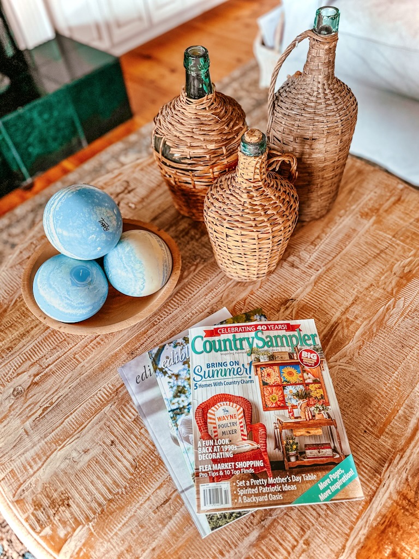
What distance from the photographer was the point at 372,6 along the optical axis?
1.16 meters

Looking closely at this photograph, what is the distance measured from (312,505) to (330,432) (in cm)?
10

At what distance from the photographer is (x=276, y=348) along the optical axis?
683 millimetres

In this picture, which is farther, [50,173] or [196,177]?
[50,173]

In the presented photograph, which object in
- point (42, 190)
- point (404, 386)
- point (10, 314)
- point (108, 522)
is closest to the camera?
point (108, 522)

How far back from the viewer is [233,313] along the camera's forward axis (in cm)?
76

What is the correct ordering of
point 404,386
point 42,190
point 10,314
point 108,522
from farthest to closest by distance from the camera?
point 42,190, point 10,314, point 404,386, point 108,522

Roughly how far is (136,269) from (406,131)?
980 millimetres

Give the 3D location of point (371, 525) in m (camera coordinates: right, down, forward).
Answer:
(0.21, 0.32, 0.53)

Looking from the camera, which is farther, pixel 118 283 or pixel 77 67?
pixel 77 67

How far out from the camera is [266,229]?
2.15ft

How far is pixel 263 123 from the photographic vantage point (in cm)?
125

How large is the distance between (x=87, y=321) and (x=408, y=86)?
43.3 inches

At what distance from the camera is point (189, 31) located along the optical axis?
2.53 m

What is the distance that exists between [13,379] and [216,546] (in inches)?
16.8

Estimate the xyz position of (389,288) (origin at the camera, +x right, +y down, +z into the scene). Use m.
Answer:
(0.34, 0.02, 0.78)

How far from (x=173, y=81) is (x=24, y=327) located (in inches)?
71.8

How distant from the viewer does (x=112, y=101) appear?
183 centimetres

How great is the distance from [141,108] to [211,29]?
0.94 metres

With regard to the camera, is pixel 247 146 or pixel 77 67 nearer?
pixel 247 146

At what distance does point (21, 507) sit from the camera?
1.87 feet

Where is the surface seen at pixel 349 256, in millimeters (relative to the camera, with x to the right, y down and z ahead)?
(285, -46, 828)

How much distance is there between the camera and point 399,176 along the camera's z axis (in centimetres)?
127
